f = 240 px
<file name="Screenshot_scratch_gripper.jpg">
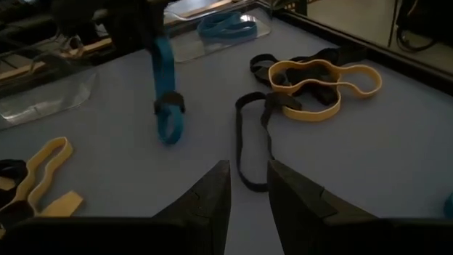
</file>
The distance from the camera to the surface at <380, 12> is 2.441 m.
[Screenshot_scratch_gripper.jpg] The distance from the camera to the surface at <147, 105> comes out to 0.400 m.
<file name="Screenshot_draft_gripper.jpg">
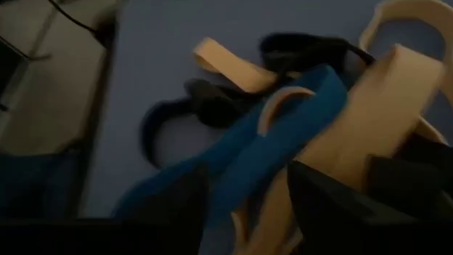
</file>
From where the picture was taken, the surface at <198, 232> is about 0.083 m away.
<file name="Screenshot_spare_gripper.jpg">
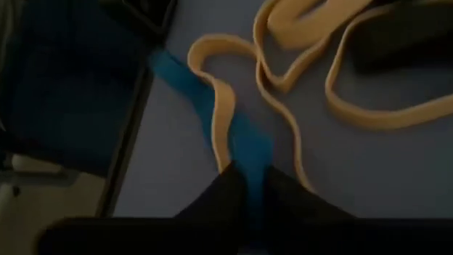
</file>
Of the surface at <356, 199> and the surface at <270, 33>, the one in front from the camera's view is the surface at <356, 199>.
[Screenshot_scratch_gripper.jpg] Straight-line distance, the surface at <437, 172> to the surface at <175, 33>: 0.577 m.
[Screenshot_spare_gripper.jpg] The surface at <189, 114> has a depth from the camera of 0.176 m.
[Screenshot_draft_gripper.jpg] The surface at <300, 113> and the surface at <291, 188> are 0.035 m apart.
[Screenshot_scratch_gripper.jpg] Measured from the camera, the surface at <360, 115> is 0.295 m away.
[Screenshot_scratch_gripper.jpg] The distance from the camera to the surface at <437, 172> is 0.223 m.
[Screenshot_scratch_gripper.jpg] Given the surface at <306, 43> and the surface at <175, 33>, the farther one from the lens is the surface at <175, 33>.
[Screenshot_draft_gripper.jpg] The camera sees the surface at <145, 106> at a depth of 0.185 m.
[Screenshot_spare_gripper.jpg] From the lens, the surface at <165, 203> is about 0.167 m away.
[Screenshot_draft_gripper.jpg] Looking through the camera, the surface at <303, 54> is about 0.140 m away.
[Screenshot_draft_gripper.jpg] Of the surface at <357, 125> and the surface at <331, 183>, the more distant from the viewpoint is the surface at <357, 125>.
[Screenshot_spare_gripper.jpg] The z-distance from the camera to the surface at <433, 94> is 0.121 m.
